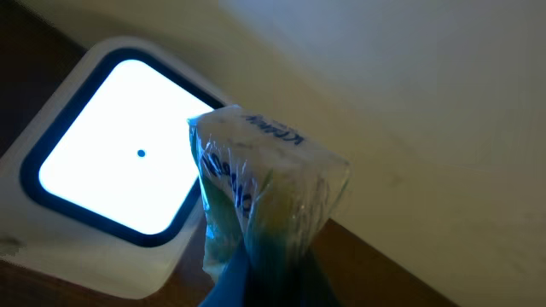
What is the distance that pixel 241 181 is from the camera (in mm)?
79

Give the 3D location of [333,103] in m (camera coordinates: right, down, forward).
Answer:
(0.043, -0.034, 0.192)

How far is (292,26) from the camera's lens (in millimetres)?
159

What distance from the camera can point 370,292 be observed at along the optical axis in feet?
0.973

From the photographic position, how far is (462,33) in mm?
136

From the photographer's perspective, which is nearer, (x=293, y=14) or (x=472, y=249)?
(x=293, y=14)

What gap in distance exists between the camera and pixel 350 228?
30.8cm

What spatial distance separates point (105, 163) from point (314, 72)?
0.130 metres

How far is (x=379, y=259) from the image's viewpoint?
0.322 meters

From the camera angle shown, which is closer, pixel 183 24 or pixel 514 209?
pixel 183 24

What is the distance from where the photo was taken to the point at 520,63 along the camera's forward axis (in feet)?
0.454

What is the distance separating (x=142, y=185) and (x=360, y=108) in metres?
0.143

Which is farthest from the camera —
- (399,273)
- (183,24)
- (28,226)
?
(399,273)

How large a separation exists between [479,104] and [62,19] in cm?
29.0

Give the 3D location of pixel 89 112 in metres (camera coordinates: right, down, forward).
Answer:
(-0.085, -0.019, 0.129)

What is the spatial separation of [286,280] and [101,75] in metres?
0.127

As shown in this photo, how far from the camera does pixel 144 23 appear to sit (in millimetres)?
188

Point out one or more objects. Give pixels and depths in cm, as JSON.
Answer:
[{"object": "lit scanner", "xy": [111, 170], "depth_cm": 13.0}, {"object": "packet", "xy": [264, 196], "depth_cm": 7.0}]
